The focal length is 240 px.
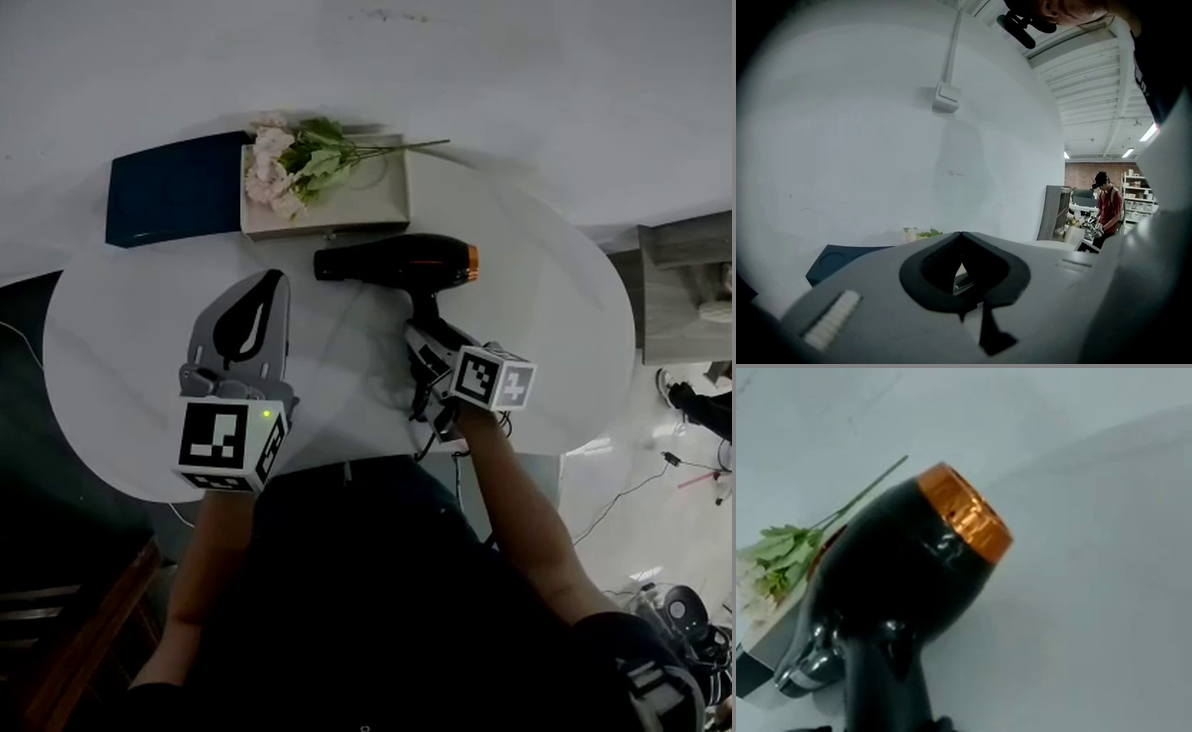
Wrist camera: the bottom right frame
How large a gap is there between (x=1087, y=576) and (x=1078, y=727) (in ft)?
0.352

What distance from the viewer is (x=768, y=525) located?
311mm

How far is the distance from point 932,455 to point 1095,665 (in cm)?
28.4

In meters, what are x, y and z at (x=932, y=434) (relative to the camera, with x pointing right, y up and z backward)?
(-0.034, 0.145, -0.307)

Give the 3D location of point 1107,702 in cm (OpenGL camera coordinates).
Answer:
(9.0, -8.2, -12.5)

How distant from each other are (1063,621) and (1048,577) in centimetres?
4.2

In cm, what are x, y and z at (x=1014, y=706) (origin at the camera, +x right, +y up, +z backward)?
(4.0, -10.2, -14.8)

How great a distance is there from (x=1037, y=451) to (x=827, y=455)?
0.899ft

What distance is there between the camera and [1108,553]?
7.55 inches

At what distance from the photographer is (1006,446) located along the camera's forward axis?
1.074ft

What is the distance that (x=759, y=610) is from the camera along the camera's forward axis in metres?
0.216

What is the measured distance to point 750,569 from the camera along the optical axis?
22.8 centimetres

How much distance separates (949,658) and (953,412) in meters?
0.280

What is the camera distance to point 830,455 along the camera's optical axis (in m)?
0.292

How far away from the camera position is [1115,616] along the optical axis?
158mm

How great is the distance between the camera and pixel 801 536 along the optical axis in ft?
0.845

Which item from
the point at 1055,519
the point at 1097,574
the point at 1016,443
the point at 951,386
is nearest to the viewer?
the point at 1097,574

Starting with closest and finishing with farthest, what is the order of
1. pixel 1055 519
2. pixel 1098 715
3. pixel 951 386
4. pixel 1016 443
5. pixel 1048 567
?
1. pixel 1098 715
2. pixel 1048 567
3. pixel 1055 519
4. pixel 951 386
5. pixel 1016 443

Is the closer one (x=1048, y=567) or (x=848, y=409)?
(x=1048, y=567)

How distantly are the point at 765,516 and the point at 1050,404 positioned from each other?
0.429 meters

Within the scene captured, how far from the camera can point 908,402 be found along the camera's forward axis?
28.4 centimetres

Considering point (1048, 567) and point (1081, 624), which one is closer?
point (1081, 624)

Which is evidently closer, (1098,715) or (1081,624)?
(1098,715)
